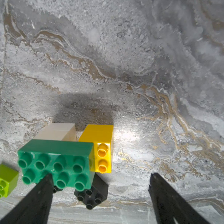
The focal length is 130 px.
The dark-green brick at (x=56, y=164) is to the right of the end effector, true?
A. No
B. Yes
A
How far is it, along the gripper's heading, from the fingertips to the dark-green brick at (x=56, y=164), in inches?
0.4 in
